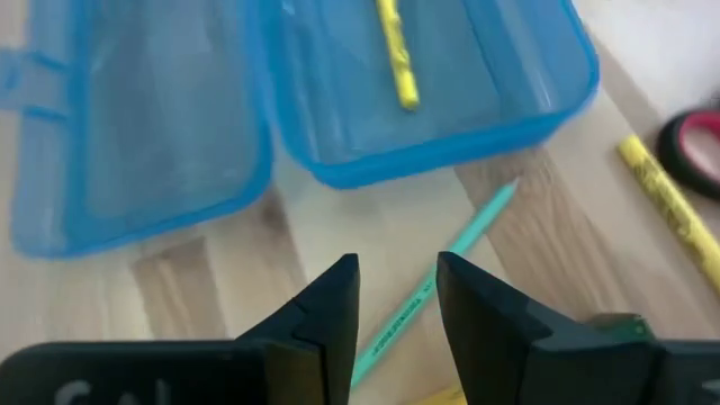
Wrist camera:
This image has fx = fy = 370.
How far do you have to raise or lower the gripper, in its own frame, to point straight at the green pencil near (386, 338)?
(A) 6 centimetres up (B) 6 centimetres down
B
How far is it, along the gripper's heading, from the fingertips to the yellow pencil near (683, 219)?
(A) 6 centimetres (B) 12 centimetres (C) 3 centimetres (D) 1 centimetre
A
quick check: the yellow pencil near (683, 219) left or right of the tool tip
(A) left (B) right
B
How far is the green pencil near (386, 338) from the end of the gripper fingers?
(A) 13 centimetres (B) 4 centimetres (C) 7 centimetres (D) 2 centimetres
C
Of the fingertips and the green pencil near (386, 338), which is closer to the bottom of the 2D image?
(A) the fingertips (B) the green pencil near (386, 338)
B
